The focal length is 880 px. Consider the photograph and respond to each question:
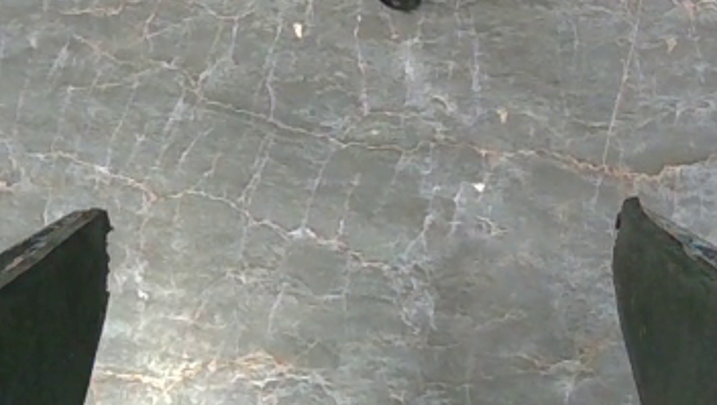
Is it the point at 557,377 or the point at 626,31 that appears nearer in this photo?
the point at 557,377

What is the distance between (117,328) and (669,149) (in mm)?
173

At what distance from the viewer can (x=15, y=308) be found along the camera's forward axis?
111 mm

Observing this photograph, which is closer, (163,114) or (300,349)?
(300,349)

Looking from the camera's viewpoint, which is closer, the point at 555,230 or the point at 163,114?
the point at 555,230

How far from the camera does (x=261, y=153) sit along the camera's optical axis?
27.7 centimetres

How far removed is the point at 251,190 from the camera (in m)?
0.273

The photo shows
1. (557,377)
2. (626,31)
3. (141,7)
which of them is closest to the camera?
(557,377)

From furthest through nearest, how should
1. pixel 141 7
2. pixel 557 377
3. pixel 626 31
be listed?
pixel 141 7 > pixel 626 31 > pixel 557 377

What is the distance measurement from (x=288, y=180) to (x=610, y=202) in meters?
0.097

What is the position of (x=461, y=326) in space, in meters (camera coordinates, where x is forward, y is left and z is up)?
(0.254, -0.029, -0.035)

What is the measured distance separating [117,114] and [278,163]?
0.057 meters

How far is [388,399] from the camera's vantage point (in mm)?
251

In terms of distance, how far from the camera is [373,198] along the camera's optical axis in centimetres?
26.8

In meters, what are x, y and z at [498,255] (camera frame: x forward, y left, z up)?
(0.258, -0.041, -0.015)

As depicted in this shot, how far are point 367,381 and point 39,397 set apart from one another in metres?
0.142

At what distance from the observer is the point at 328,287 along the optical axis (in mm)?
262

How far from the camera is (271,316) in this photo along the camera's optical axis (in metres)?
0.261

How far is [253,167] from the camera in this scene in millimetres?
275

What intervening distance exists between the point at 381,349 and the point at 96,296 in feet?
0.408

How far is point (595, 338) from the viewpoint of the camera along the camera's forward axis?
0.248 m

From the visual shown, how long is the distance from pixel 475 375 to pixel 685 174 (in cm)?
8.6

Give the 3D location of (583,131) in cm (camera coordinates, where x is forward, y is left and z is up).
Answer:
(26.6, -6.8, 2.2)
